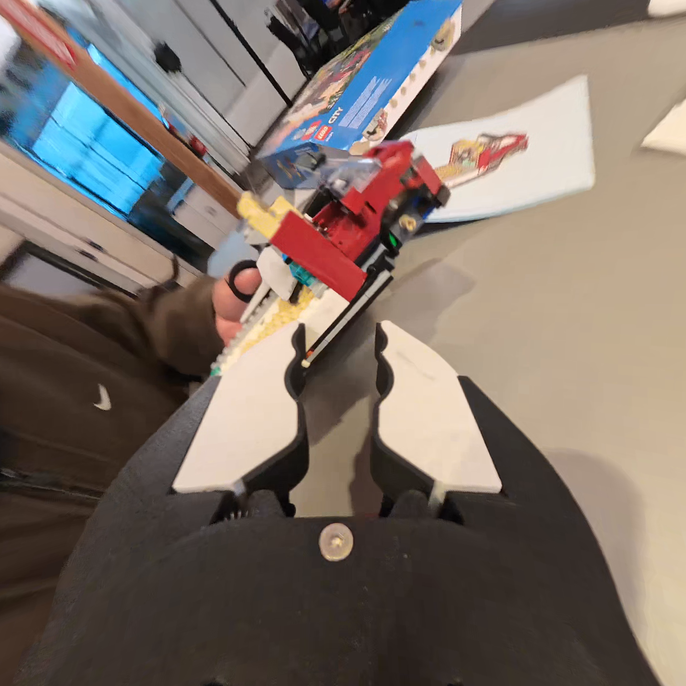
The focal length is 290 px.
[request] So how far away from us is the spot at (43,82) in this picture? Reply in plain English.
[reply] It's about 3351 millimetres away.
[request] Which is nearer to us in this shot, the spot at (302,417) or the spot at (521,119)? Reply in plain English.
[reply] Closer: the spot at (302,417)
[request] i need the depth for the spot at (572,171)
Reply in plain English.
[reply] 200 millimetres or so.
